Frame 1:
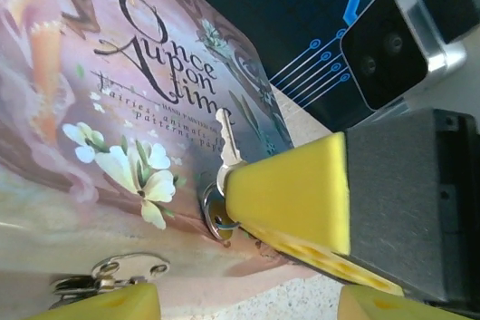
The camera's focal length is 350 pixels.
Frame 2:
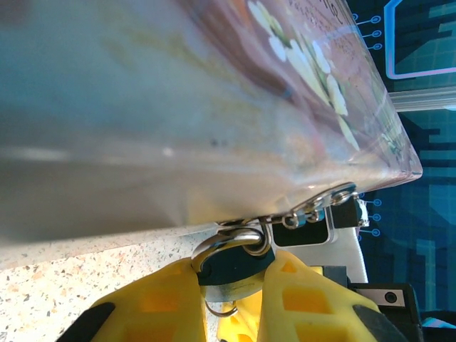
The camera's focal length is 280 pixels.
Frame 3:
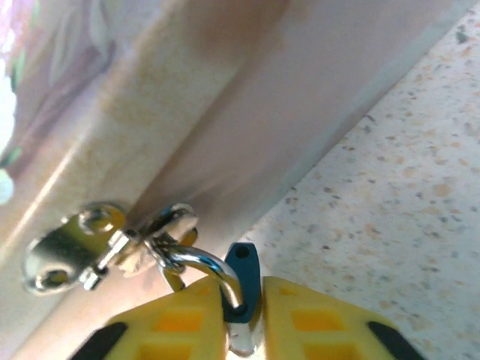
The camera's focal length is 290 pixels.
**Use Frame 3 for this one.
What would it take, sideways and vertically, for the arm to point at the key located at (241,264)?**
1 mm left, 12 mm up

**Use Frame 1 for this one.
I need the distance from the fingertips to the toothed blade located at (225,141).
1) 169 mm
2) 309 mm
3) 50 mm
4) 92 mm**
3)

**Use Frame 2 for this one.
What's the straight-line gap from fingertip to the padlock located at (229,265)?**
10 mm

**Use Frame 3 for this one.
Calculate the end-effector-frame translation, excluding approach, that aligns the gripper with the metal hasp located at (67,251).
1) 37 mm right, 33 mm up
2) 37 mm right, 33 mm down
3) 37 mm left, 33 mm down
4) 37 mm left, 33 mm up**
4)

